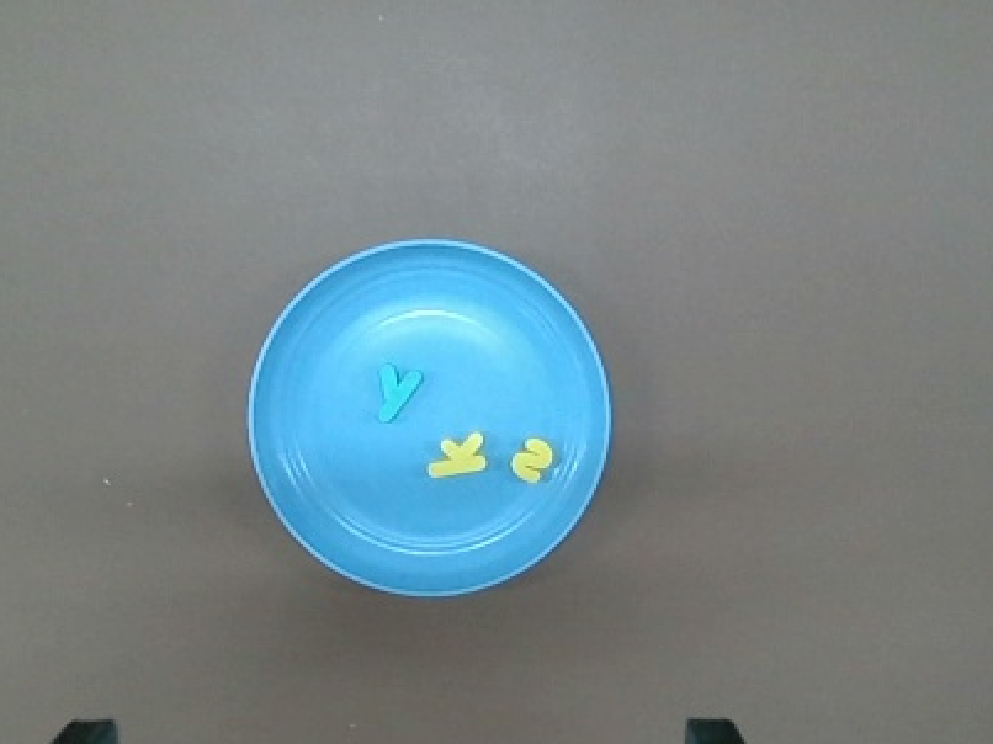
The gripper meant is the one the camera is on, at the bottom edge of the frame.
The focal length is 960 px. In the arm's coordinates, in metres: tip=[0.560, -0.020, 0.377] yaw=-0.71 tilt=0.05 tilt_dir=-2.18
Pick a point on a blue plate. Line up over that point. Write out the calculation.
Blue plate: at (427, 388)
Spot straight below the gripper: (444, 398)
Gap right in the picture ≈ -0.009 m
Gap up in the picture ≈ 0.006 m
Picture right, in the arm's axes = (cos(yaw), sin(yaw)) = (cos(-0.71), sin(-0.71)) = (0.758, -0.652)
Picture up, in the arm's axes = (-sin(yaw), cos(yaw)) = (0.652, 0.758)
Move = gap right × picture right + gap up × picture up = -0.009 × (0.758, -0.652) + 0.006 × (0.652, 0.758) = (-0.003, 0.010) m
Target = tip + move = (0.560, -0.020) + (-0.003, 0.010) = (0.557, -0.010) m
Length of the move = √((-0.003)² + 0.010²) = 0.010 m
Lined up before the move (within 0.02 m)? 0.010 < 0.02, so yes
